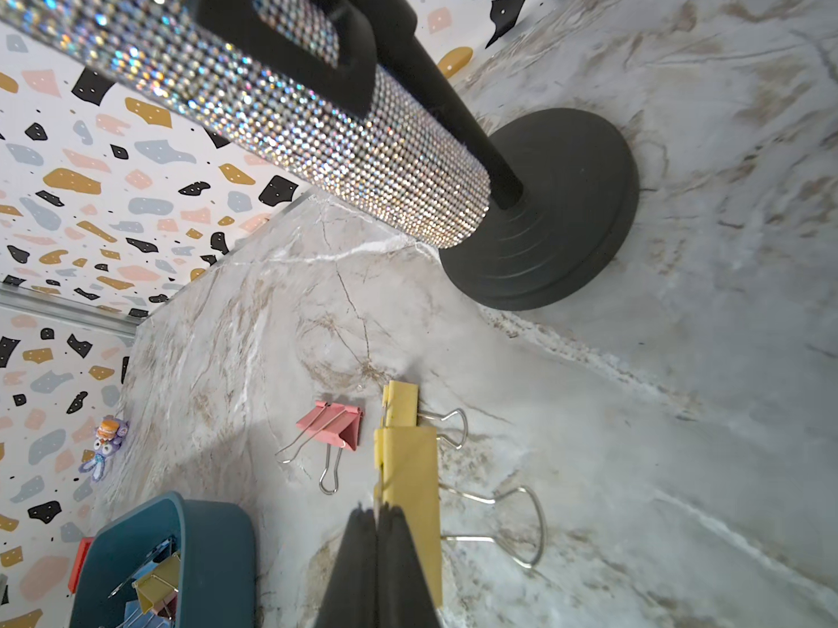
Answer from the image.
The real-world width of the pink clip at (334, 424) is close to 3.0 cm.
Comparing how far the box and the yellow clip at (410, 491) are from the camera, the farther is the box.
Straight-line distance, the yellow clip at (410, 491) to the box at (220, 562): 23.7 cm.
